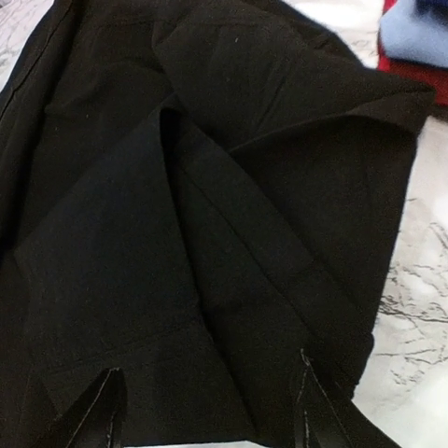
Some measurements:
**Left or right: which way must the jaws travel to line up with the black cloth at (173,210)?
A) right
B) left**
B

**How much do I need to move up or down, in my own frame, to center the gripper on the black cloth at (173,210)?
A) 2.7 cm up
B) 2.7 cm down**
A

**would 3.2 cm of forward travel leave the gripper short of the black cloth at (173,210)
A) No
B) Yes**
B

